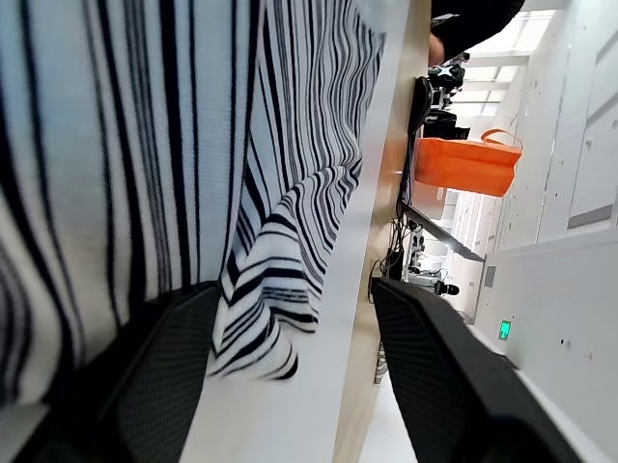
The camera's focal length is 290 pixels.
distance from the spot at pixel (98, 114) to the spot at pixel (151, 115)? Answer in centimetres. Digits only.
1.2
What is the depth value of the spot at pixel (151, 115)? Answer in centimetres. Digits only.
7.2
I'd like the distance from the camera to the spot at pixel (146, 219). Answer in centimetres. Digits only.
7.7
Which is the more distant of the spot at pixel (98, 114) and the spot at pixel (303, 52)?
spot at pixel (303, 52)
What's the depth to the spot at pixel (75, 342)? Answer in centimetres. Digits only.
6.9
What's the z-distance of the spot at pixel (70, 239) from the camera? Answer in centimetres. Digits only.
6.4
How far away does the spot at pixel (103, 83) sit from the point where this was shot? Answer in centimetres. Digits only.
6.2
